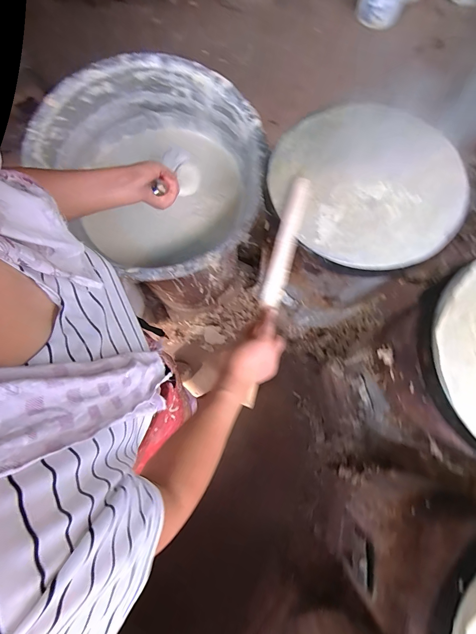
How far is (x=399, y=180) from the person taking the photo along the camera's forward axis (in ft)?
1.96

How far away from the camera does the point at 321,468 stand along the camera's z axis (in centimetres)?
119.8

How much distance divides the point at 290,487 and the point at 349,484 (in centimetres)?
30.8

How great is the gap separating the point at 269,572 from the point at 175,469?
3.419 ft

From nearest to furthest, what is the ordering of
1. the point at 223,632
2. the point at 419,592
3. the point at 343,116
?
the point at 343,116 → the point at 419,592 → the point at 223,632

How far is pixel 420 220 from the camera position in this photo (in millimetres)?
584

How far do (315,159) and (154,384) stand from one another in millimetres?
540

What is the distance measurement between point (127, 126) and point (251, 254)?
0.73m

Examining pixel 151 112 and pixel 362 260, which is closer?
pixel 362 260

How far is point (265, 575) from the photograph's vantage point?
1090mm

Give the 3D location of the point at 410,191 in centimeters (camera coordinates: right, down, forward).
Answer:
(32.4, -23.5, 59.1)

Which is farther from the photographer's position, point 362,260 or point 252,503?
point 252,503

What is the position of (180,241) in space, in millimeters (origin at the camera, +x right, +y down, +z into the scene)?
(-151, -201, 834)

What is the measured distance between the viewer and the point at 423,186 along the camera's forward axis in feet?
1.95

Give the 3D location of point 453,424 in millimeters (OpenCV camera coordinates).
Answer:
(355, 177, 518)

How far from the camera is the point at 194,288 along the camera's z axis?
1.01 metres

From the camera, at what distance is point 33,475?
0.18 m

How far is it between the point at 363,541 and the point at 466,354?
67.0cm

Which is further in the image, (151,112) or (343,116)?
(151,112)

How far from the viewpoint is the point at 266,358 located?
19.43 inches

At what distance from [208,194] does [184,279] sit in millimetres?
248

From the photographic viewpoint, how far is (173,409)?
63.5 centimetres

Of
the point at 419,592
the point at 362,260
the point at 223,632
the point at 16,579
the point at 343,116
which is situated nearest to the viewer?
the point at 16,579
